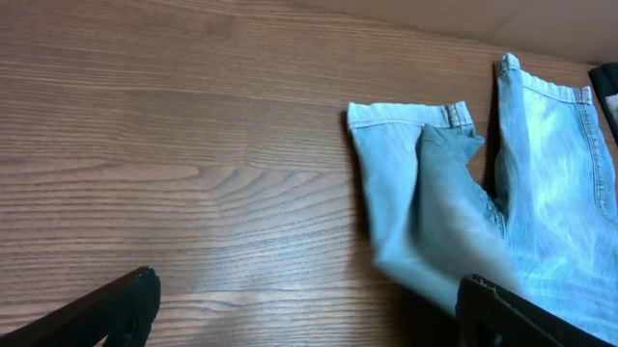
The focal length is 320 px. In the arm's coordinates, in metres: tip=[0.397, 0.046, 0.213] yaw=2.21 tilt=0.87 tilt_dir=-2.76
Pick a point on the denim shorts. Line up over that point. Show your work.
Denim shorts: at (531, 237)
Going straight down, the gripper lands at: (240, 292)
Error right in the picture ≈ 0.346 m
Error up in the picture ≈ 0.066 m
Picture right, in the arm's axes = (cos(yaw), sin(yaw)) = (cos(2.21), sin(2.21)) = (-0.597, 0.803)
Picture up, in the arm's axes = (-sin(yaw), cos(yaw)) = (-0.803, -0.597)
Move = error right × picture right + error up × picture up = 0.346 × (-0.597, 0.803) + 0.066 × (-0.803, -0.597) = (-0.260, 0.238) m
New position = tip + move = (0.397, 0.046) + (-0.260, 0.238) = (0.137, 0.284) m
Distance to move = √((-0.260)² + 0.238²) = 0.352 m
Lined up already (within 0.02 m)? 0.352 ≥ 0.02, so no
